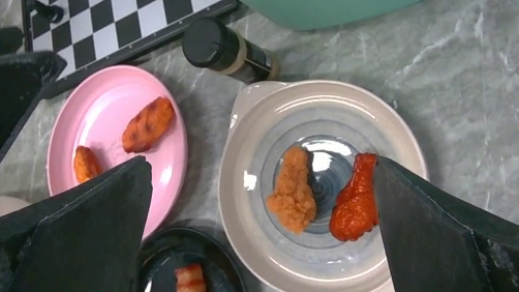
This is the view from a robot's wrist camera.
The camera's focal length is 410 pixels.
**Question:** Measuring x from the photo's centre, increasing to the right, is the pink plate near x=96, y=113's horizontal error positive or negative?
(1) negative
(2) positive
**Answer:** 1

**Question:** On which side should I place a label so it sits over the pink plate near x=96, y=113, right or left?
(1) right
(2) left
**Answer:** 2

